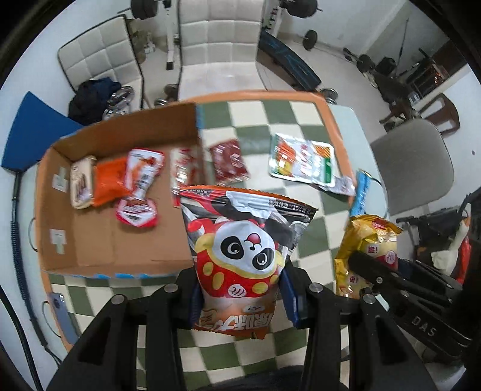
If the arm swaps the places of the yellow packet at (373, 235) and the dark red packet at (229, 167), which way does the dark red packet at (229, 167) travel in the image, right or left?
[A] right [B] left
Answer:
A
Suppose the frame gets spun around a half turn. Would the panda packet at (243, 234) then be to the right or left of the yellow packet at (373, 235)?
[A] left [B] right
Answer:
B
